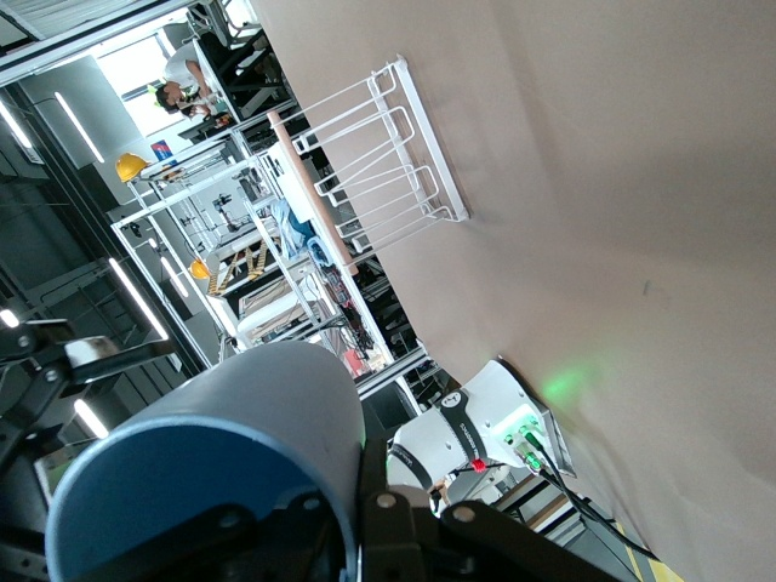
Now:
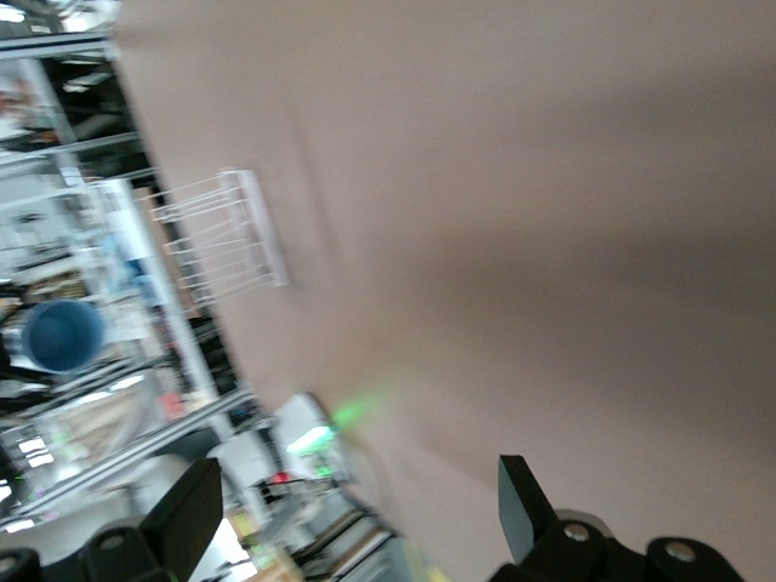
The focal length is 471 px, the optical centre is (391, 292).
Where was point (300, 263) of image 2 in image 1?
[487, 181]
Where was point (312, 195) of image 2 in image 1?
[508, 52]
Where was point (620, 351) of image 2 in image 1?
out of view
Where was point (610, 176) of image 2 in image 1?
out of view
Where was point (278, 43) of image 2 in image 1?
out of view
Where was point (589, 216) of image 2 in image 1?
out of view
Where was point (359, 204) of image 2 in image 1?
[617, 21]
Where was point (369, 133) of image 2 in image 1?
out of view
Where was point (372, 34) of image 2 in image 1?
out of view
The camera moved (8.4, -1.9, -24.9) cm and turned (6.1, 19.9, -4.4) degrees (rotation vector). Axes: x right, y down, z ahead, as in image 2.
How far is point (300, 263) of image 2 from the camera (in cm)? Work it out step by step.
In image 1: (487, 181)
Lens distortion: small
With the camera's turn undone = (487, 181) rotated by (-6.1, -19.9, 4.4) degrees = (327, 235)
Parallax in y = 235 − 263 = -28 px
Pixels from centre = 235 − 292 = -57 px
Depth = (focal length × move down − pixels from centre × move ahead) / parallax = (471 × (-1.9) − (-57) × (-24.9)) / (-28) = (-894.9 − 1419.3) / (-28) = -2314.2 / (-28) = 82.6 cm
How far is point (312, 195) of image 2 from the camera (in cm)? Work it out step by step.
In image 1: (508, 52)
Lens distortion: small
With the camera's turn undone = (508, 52) rotated by (-6.1, -19.9, 4.4) degrees = (355, 121)
Parallax in y = 121 − 195 = -74 px
Pixels from centre = 121 − 292 = -171 px
Depth = (focal length × move down − pixels from centre × move ahead) / parallax = (471 × (-1.9) − (-171) × (-24.9)) / (-74) = (-894.9 − 4257.9) / (-74) = -5152.8 / (-74) = 69.6 cm
